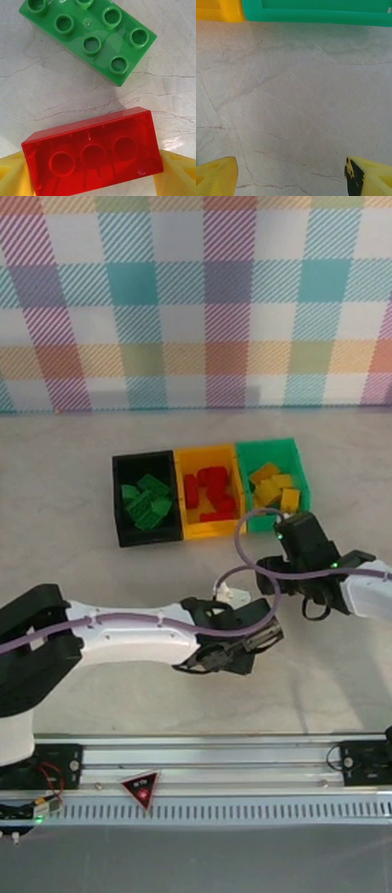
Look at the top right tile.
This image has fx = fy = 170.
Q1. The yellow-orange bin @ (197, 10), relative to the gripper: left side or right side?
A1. left

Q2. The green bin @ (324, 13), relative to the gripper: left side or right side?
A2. right

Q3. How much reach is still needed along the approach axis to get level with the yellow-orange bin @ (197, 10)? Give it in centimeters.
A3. 7.8

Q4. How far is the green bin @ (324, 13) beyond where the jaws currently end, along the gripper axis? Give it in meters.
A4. 0.067

